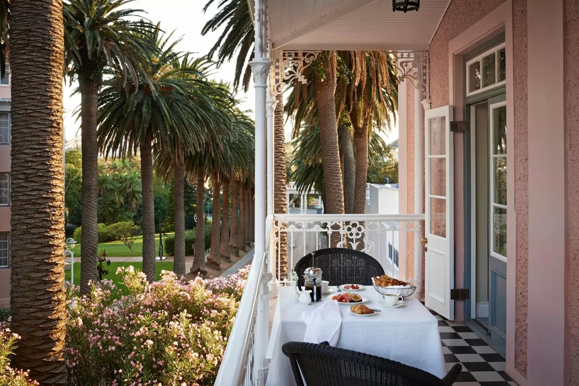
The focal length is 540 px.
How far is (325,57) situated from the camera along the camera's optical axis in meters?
13.1

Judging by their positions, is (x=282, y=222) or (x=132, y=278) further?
(x=132, y=278)

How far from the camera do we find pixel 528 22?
408 cm

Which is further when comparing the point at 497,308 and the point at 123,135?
the point at 123,135

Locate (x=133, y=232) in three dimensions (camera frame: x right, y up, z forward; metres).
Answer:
(-17.30, -4.34, 60.00)

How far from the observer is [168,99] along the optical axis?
65.5ft

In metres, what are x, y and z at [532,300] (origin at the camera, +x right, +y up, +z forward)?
(1.81, -0.80, 4.04)

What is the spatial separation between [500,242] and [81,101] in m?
14.2

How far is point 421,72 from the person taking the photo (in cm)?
722

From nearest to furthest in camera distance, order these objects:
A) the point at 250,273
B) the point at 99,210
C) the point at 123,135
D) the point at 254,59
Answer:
the point at 250,273
the point at 254,59
the point at 123,135
the point at 99,210

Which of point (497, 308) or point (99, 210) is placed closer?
point (497, 308)

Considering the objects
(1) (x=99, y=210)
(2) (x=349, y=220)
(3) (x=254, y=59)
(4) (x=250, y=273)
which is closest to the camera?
(4) (x=250, y=273)

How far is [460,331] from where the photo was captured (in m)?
5.80

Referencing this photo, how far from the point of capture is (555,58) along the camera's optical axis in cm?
367

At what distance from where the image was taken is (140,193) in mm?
61469

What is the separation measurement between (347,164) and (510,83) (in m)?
16.4

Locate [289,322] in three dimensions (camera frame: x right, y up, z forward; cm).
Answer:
(0, -84, 353)

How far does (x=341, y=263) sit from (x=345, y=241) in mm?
2289

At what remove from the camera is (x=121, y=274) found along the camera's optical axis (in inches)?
426

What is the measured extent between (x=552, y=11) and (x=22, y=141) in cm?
715

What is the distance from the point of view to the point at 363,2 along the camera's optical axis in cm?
607

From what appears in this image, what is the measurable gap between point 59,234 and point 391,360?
6.88 metres

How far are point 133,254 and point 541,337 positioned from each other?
5147 centimetres
